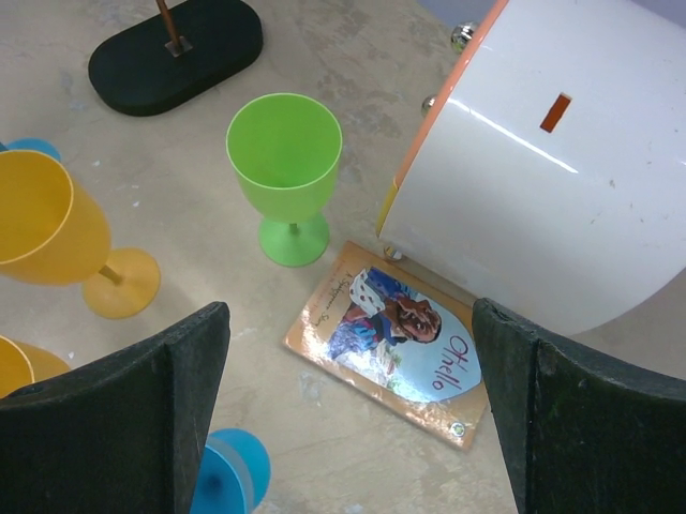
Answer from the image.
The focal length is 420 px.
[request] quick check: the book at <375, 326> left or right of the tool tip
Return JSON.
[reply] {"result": "right"}
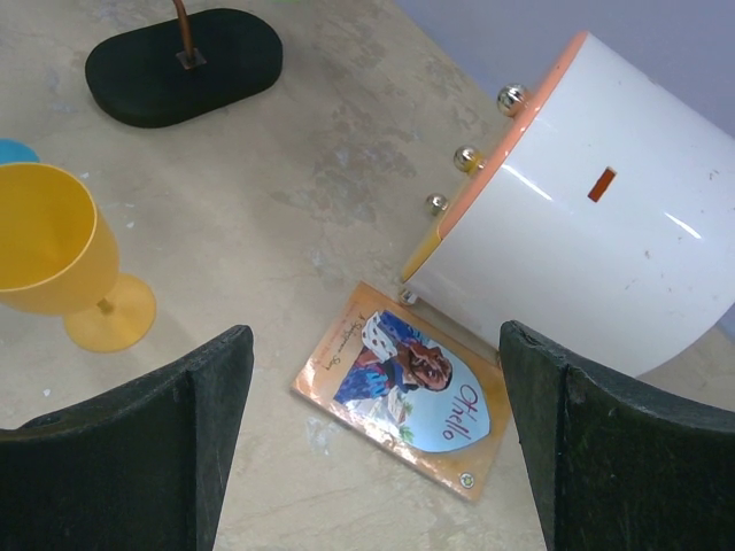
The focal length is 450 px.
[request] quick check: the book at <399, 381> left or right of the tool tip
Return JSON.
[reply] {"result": "right"}
